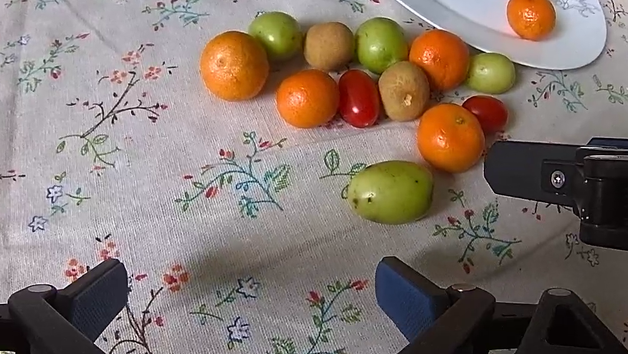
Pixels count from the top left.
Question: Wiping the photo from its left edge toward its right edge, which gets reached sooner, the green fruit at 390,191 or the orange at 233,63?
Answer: the orange

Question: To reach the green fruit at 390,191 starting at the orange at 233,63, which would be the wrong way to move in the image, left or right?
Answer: left

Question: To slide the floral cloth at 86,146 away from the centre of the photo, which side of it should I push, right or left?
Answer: right

